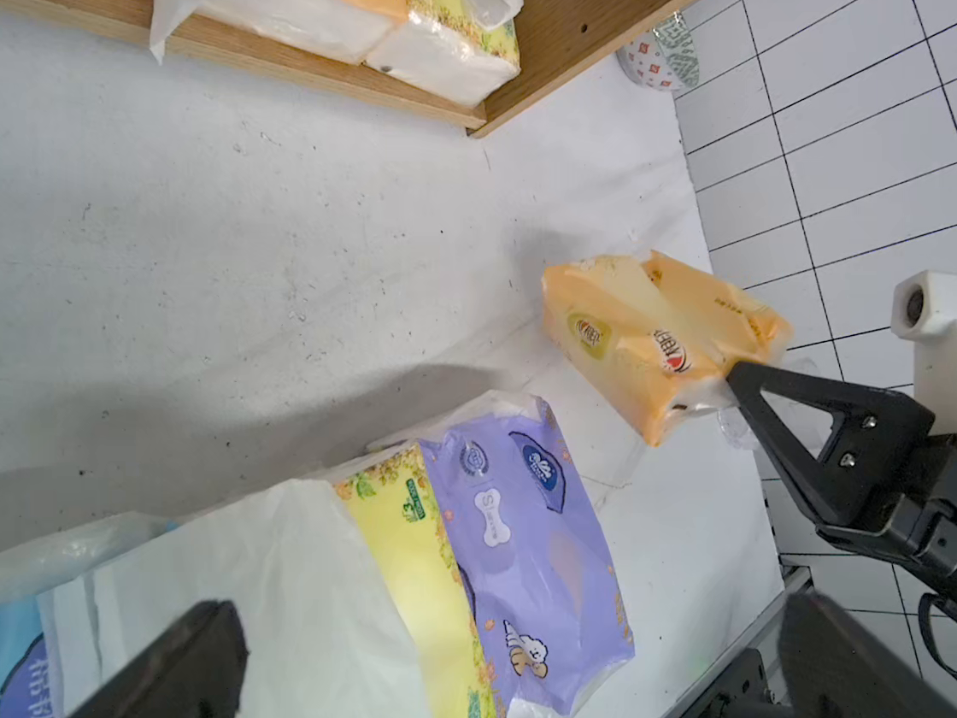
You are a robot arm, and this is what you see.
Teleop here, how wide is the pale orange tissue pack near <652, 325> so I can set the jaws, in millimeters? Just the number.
102

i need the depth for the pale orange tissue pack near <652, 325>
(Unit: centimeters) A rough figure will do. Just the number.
30

